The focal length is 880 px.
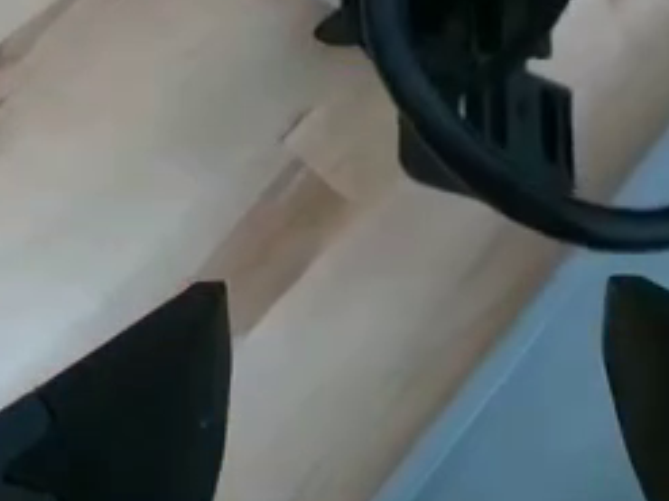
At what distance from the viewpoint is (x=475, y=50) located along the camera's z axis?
0.236 metres

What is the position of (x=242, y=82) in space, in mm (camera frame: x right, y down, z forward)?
(-34, -63, 323)

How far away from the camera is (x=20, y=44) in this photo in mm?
307

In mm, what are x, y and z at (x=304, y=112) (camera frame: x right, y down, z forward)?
(-11, -52, 326)

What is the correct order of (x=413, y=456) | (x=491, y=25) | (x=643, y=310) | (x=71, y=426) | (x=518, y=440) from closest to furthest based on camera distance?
(x=71, y=426), (x=643, y=310), (x=491, y=25), (x=413, y=456), (x=518, y=440)

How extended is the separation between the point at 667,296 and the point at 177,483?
0.187 ft

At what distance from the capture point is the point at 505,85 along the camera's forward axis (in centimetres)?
23.2

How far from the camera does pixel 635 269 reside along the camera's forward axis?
1.128ft

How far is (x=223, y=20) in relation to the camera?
1.072 feet

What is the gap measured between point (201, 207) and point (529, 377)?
131 millimetres

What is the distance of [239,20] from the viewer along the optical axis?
1.077 ft

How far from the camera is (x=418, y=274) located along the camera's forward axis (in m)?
0.323

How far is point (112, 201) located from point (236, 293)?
53mm

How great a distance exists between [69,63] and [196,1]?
2.10 inches

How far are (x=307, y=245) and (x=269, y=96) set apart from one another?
0.058 meters

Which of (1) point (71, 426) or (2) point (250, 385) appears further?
(2) point (250, 385)

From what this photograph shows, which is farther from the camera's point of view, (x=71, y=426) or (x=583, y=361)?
(x=583, y=361)

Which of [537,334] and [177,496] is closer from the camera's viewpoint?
[177,496]

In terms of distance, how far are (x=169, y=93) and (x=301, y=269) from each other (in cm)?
8.0

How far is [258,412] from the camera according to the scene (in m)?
0.300

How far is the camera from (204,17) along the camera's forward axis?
325 mm

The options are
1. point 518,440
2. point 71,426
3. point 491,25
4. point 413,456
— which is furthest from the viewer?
point 518,440

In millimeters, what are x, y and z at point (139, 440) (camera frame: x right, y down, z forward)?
(-16, 15, 73)
